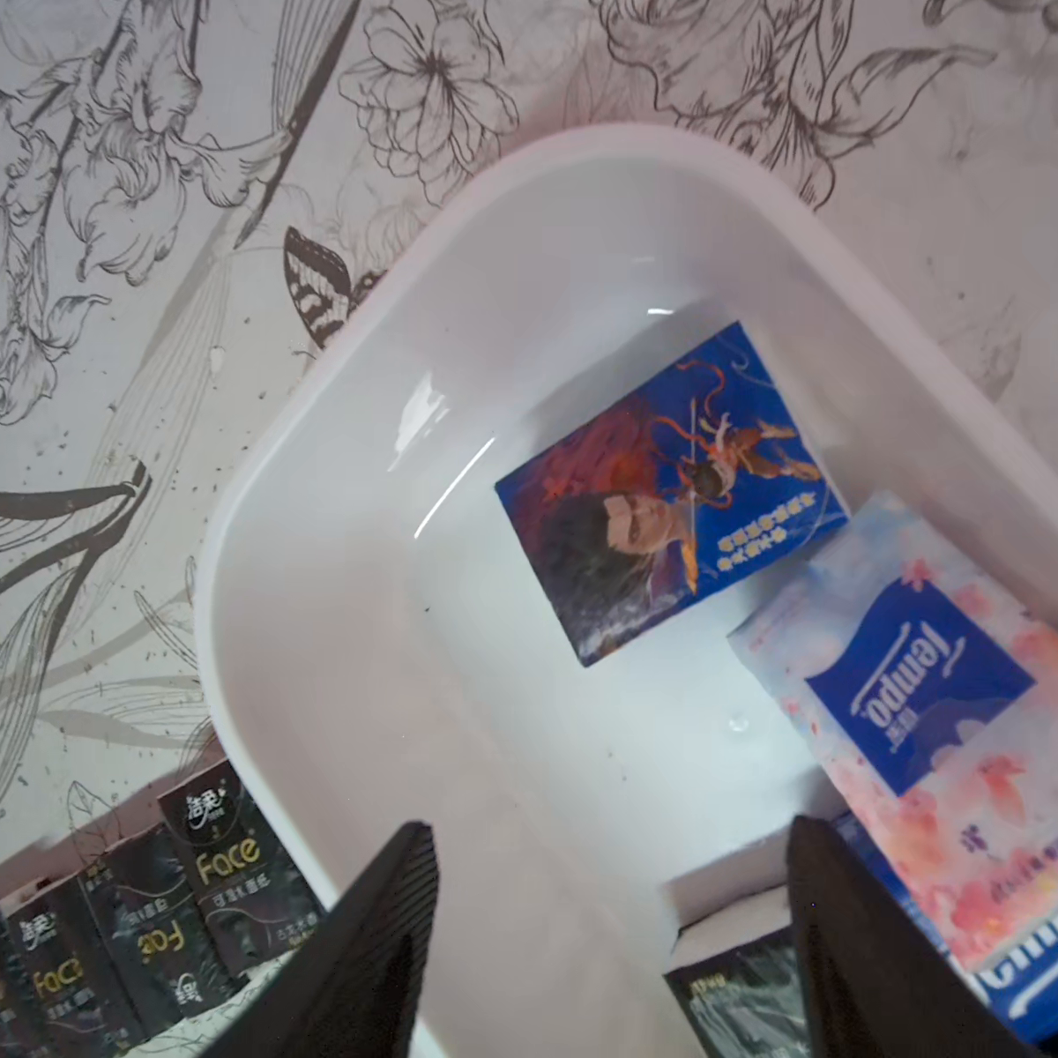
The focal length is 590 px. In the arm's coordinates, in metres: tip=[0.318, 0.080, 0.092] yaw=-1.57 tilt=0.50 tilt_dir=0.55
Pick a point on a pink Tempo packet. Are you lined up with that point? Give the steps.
Pink Tempo packet: at (1011, 777)
Where the gripper would land: (690, 692)
Error right in the image: about 0.066 m
Error up in the image: about 0.007 m (measured parallel to the ground, though from here the point appears below the landing spot)
Image right, in the arm's axes = (cos(yaw), sin(yaw)) = (cos(-1.57), sin(-1.57)) = (0.001, -1.000)
Image up, in the arm's axes = (-sin(yaw), cos(yaw)) = (1.000, 0.001)
Move = error right * image right + error up * image up = 0.066 * (0.001, -1.000) + 0.007 * (1.000, 0.001) = (0.007, -0.066) m
New position = tip + move = (0.318, 0.080) + (0.007, -0.066) = (0.325, 0.014) m
Length of the move = sqrt(0.007^2 + (-0.066)^2) = 0.066 m
Lined up (within 0.02 m)? 0.066 >= 0.02, so no
